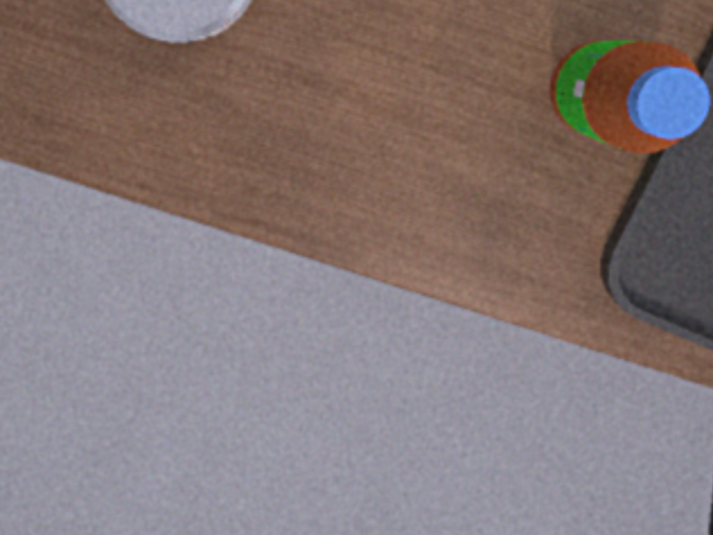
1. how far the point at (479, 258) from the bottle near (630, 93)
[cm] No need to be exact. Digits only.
15
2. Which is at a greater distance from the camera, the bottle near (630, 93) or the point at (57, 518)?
point at (57, 518)
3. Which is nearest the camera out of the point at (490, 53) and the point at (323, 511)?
point at (490, 53)
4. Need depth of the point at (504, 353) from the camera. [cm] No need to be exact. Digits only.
126
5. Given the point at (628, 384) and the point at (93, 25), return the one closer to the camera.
point at (93, 25)
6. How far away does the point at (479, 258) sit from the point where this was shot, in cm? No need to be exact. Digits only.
50
